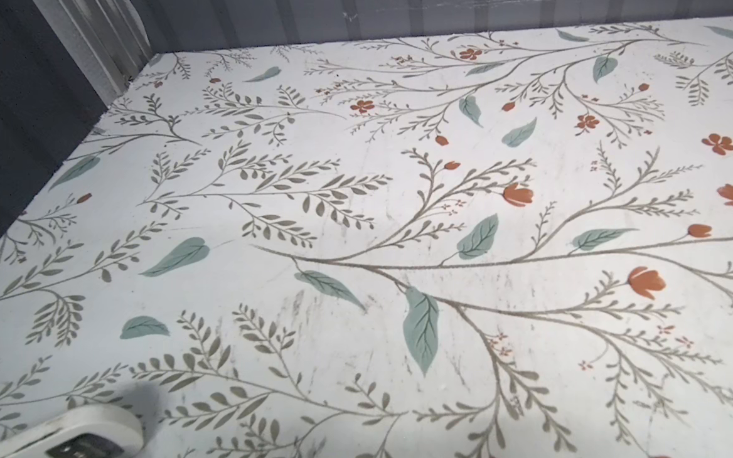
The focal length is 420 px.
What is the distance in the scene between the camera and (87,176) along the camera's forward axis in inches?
11.42

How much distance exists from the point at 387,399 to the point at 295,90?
0.230m

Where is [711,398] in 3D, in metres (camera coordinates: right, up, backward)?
(0.121, -0.055, -0.125)

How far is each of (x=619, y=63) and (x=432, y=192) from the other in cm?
16.8

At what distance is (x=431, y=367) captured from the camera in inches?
6.17

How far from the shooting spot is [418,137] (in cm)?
25.8

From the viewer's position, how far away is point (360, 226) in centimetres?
21.7

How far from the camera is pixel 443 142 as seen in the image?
250mm

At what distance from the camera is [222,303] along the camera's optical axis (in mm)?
200

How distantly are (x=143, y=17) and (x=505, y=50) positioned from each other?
318mm

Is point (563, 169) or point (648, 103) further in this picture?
point (648, 103)

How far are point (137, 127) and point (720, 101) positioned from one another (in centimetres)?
37.0

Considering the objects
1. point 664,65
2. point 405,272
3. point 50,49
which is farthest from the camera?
point 50,49

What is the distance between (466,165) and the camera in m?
0.233

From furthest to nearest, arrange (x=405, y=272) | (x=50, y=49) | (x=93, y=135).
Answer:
(x=50, y=49)
(x=93, y=135)
(x=405, y=272)

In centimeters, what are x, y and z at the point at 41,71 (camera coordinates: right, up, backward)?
(-23.9, 10.7, -38.0)

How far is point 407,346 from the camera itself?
0.165 meters

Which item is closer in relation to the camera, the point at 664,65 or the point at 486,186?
the point at 486,186

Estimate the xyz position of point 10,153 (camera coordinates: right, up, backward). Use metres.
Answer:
(-0.243, 0.045, -0.348)

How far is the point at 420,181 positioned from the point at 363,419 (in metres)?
0.124

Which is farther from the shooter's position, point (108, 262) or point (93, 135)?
point (93, 135)

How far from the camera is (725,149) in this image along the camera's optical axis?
8.00 inches

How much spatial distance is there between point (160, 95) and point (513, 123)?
0.827ft
